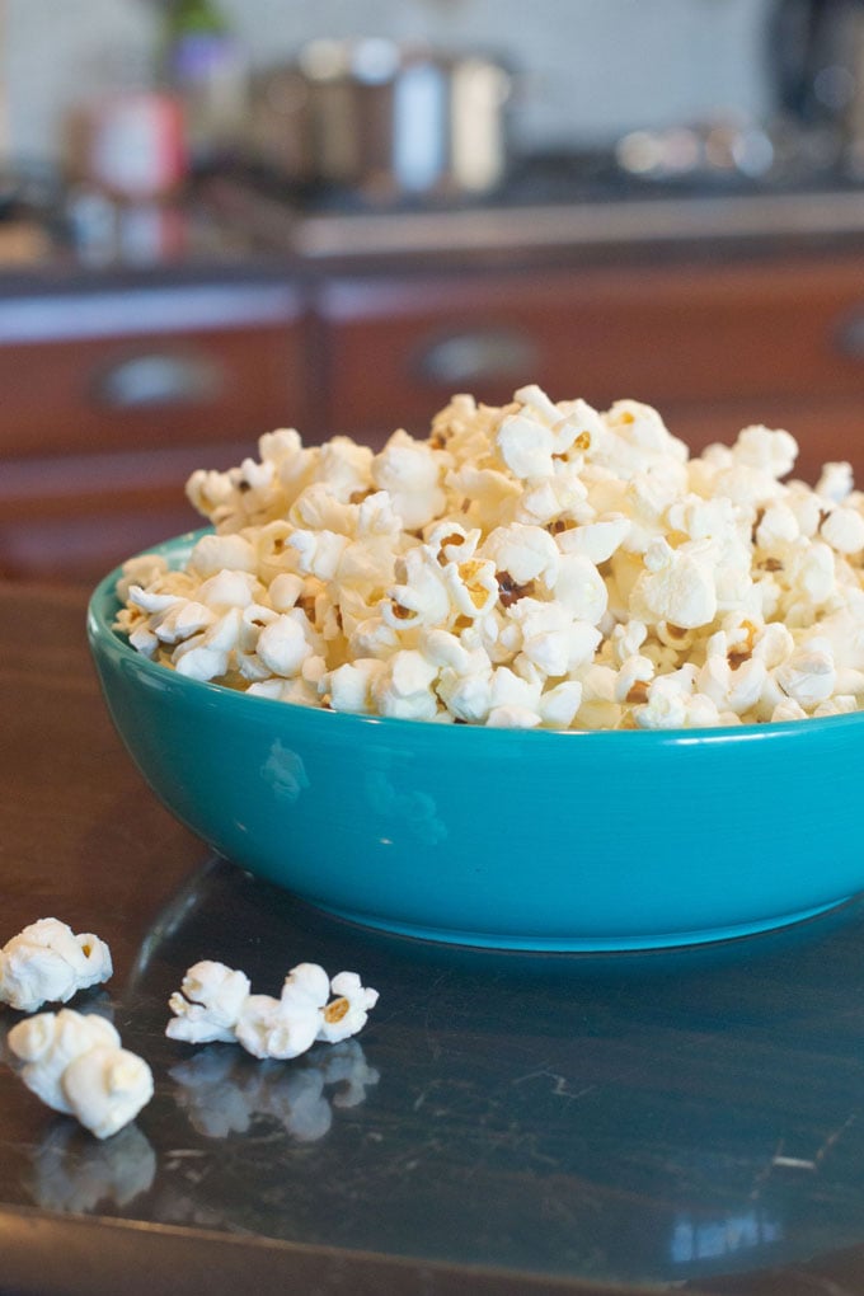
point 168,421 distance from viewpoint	183 cm.
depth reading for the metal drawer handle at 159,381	182 cm.
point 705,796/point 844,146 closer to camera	Point 705,796.
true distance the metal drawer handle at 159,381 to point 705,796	104 cm.
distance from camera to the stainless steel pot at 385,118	199 cm.
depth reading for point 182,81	217 cm.
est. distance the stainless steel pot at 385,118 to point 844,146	46 cm.
